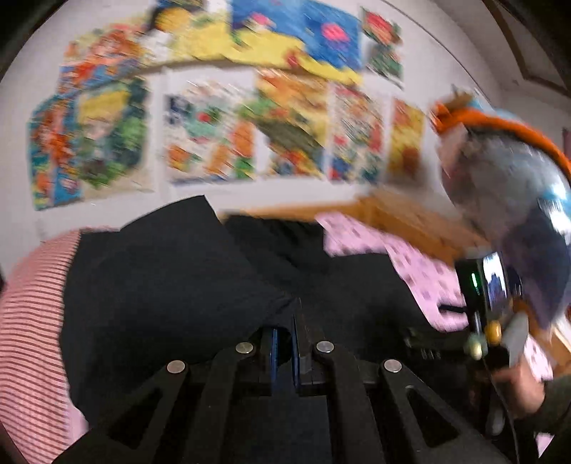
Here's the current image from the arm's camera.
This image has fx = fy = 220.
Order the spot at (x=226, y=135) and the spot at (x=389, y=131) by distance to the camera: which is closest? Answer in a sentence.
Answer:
Pretty sure it's the spot at (x=226, y=135).
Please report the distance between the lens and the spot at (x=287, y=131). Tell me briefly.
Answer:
Around 614 millimetres.
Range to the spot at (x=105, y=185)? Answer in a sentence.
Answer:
It's roughly 469 millimetres from the lens.
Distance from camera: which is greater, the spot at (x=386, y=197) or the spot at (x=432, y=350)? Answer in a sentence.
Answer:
I'd go with the spot at (x=386, y=197).
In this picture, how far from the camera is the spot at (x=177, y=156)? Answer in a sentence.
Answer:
That's 529 millimetres.
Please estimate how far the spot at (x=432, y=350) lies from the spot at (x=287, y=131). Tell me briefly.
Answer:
Best guess: 657 millimetres.
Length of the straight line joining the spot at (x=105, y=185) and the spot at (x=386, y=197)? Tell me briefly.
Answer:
About 942 millimetres apart.
